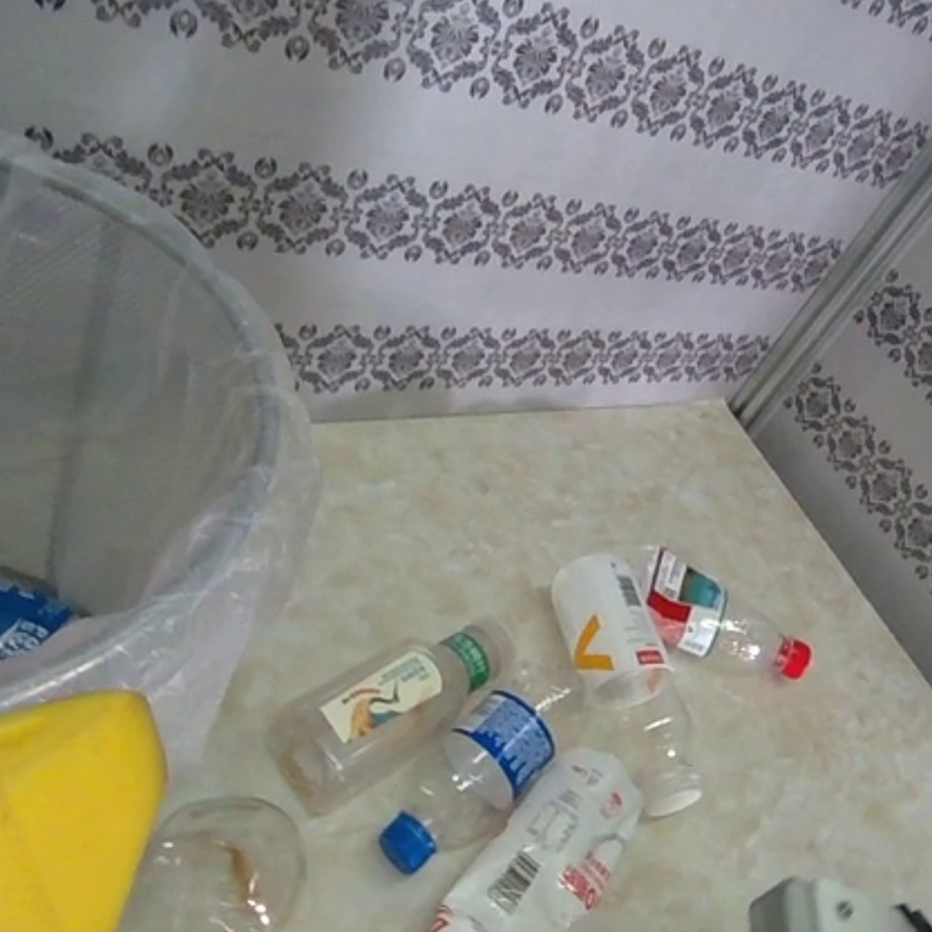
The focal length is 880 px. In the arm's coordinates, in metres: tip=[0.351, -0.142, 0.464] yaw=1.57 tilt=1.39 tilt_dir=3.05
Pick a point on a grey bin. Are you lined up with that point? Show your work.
Grey bin: pixel (101, 423)
Going straight down, the gripper lands: below the image
Offset right in the image ≈ -0.136 m
Offset up in the image ≈ 0.280 m
Image right, in the arm's axes = (cos(yaw), sin(yaw)) = (cos(1.57), sin(1.57)) = (0.001, 1.000)
Image up, in the arm's axes = (-sin(yaw), cos(yaw)) = (-1.000, 0.001)
Move = offset right · image right + offset up · image up = -0.136 · (0.001, 1.000) + 0.280 · (-1.000, 0.001) = (-0.280, -0.136) m
New position = tip + move = (0.351, -0.142) + (-0.280, -0.136) = (0.071, -0.278) m
Length of the move = √((-0.280)² + (-0.136)²) = 0.311 m
Lined up (within 0.02 m)? 0.311 ≥ 0.02, so no
